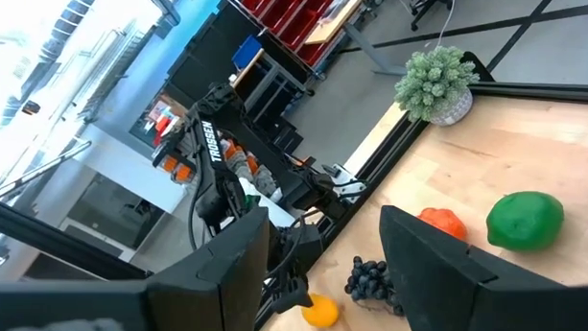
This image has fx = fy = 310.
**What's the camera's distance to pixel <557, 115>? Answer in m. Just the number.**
0.455

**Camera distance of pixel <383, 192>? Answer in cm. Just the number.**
66.7

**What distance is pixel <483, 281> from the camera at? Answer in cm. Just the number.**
5.8

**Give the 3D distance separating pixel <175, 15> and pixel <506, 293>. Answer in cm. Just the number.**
506.8

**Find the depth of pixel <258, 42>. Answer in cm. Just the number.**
401.6

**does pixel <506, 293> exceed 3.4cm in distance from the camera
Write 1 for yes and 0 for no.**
1

